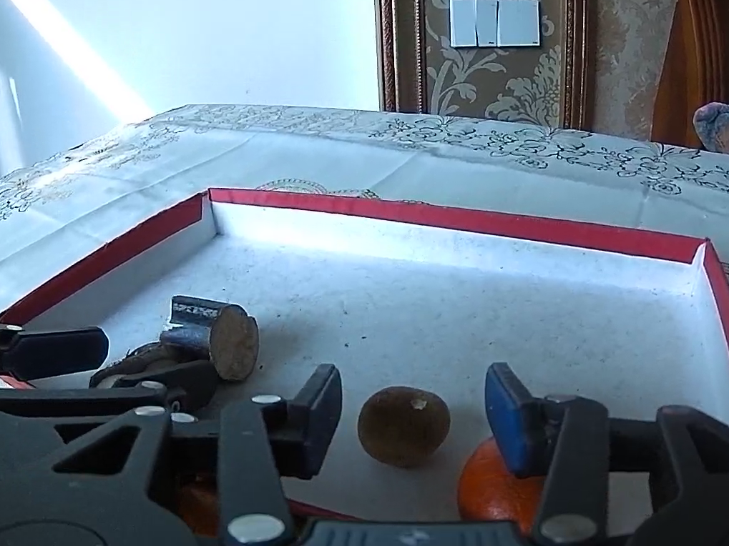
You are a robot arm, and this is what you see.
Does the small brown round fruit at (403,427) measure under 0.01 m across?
No.

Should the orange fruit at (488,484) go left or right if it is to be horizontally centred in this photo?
Left.

